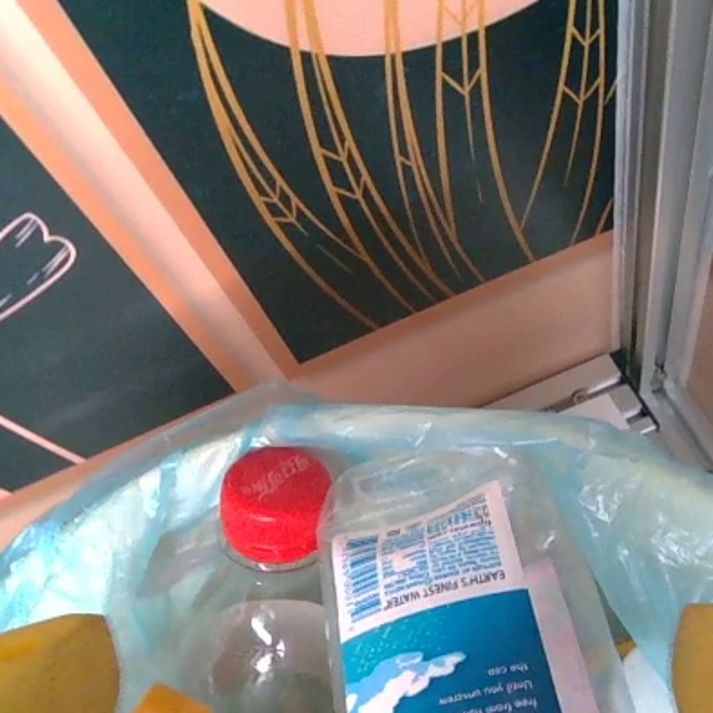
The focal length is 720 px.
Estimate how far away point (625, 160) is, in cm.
38.4
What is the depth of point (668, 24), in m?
0.304
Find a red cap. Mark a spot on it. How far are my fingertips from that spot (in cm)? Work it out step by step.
Where the fingertips would meet: pixel (391, 647), depth ≈ 9.3 cm
Red cap: pixel (275, 500), depth ≈ 18.4 cm
Ahead = object depth - fingertip depth = 18.4 - 9.3 = 9.1 cm
Right of the fingertips ≈ -2.8 cm
Down from the fingertips ≈ -0.5 cm
Distance = sqrt(ahead^2 + right^2 + down^2) = sqrt(9.1^2 + (-2.8)^2 + (-0.5)^2) = 9.5 cm
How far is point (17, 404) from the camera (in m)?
0.390
